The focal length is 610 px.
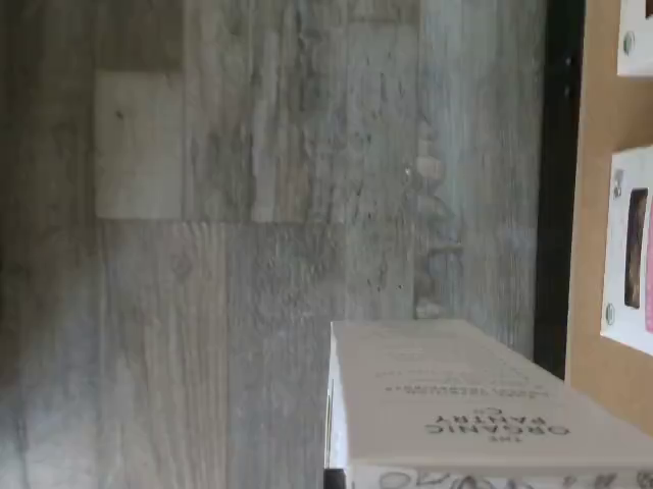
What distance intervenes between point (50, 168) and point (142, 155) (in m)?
0.07

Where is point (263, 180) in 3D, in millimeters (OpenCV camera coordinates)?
(-54, -56, 460)

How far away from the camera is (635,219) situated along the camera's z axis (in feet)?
1.20

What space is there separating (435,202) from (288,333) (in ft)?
0.49

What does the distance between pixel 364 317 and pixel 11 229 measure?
26.8cm

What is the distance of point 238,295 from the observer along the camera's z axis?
46.5 centimetres

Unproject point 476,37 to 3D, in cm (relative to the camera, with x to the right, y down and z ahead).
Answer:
(10.6, -16.4, 46.4)

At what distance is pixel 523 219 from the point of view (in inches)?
18.71

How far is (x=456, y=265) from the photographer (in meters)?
0.47

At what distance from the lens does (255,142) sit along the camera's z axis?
45.8 centimetres

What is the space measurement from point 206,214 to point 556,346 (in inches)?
10.97

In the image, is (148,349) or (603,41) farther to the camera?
(148,349)

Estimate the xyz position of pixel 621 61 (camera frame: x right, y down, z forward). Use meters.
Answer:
(0.183, -0.124, 0.395)

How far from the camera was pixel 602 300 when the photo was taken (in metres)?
0.41

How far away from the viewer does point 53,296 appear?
0.46 m

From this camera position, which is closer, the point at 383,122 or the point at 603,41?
the point at 603,41

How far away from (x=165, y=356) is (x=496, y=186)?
282mm

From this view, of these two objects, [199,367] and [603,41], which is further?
[199,367]

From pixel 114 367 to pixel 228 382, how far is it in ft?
0.28

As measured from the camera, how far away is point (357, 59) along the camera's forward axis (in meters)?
0.46

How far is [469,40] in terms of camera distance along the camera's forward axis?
46.4 centimetres
